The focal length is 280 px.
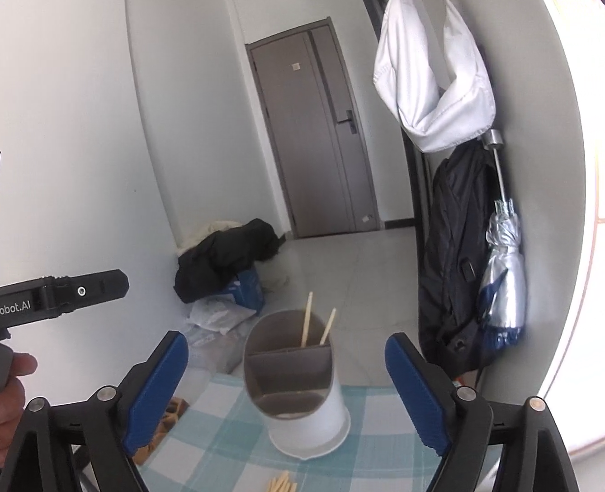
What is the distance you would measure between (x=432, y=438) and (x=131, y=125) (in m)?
1.468

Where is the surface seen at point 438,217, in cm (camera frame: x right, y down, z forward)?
(21.6, -4.6, 40.4)

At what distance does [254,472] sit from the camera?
0.905 ft

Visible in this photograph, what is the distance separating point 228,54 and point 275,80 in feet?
1.659

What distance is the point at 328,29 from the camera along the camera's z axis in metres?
1.913

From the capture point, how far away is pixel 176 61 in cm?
137.9

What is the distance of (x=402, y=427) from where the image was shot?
304 millimetres

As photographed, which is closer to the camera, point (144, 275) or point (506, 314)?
point (506, 314)

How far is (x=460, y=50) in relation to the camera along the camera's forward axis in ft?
0.947

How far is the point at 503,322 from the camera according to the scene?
32.2 cm

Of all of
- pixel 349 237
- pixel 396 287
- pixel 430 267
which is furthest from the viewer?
pixel 349 237

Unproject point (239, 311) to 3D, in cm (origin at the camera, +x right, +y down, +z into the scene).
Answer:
(-30.2, 31.5, 130.3)

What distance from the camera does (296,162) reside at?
2.503 meters

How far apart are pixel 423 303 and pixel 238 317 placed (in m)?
0.969

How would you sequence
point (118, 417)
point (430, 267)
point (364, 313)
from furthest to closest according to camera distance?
point (364, 313), point (430, 267), point (118, 417)

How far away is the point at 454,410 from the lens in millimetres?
66

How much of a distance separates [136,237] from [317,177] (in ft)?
5.774

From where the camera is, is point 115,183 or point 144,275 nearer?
point 115,183

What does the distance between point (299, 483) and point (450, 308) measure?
1.199ft

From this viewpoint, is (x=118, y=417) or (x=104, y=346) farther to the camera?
(x=104, y=346)

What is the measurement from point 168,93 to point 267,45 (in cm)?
134.4

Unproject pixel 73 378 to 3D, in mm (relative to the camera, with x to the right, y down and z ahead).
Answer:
(-839, 481, 677)

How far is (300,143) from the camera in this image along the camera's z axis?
2420 millimetres
